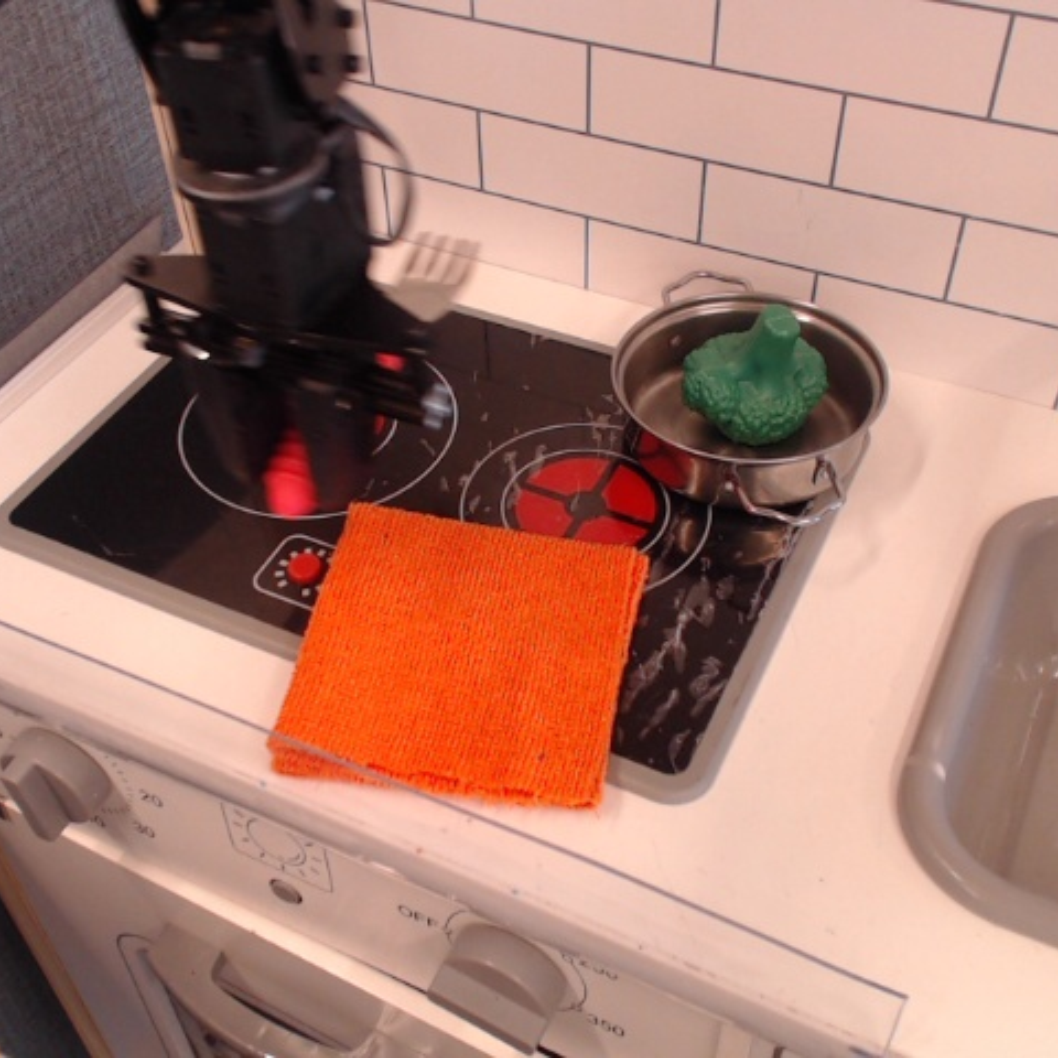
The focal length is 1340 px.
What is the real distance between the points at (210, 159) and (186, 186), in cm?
0.9
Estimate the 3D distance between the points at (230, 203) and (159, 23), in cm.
4.7
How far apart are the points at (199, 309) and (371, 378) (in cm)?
5.2
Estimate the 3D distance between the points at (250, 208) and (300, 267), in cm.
2.7
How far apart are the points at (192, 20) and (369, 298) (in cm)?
8.7
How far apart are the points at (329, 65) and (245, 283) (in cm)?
6.3
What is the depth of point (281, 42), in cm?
32.6
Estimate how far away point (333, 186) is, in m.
0.367
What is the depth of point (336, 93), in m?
0.346
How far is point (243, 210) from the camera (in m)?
0.339
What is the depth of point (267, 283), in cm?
36.2
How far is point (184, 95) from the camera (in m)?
0.328
